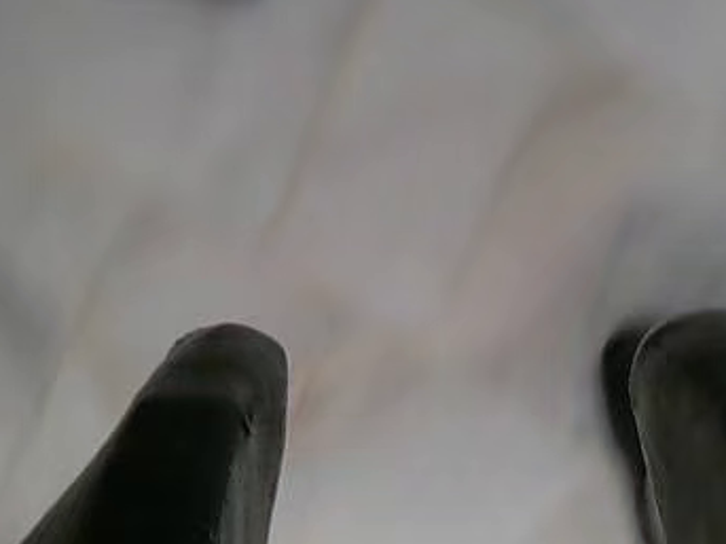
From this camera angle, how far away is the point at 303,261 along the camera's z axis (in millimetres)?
643

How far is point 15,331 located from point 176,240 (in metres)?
0.197

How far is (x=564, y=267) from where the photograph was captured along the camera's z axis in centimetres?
61.1

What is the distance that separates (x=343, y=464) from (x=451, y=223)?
20.2 cm

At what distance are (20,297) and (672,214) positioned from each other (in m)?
0.543

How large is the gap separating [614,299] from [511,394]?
0.336 feet

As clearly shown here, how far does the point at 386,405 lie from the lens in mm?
642

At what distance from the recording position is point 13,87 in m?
0.779

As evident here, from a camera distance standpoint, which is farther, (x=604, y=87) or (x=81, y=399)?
(x=81, y=399)

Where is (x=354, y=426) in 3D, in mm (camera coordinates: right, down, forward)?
(-6, 118, 648)

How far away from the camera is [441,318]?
62.9 centimetres

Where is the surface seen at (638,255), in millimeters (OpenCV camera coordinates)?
(196, -12, 602)

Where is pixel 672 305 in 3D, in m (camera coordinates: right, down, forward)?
(0.222, 0.024, 0.603)

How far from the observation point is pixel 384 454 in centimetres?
64.6

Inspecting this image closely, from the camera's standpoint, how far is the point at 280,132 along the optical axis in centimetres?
64.1

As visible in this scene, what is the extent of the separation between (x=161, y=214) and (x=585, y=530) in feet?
1.325

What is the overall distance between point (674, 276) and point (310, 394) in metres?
0.282

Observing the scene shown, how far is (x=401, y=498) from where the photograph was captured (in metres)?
0.646

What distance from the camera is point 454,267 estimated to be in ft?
2.047
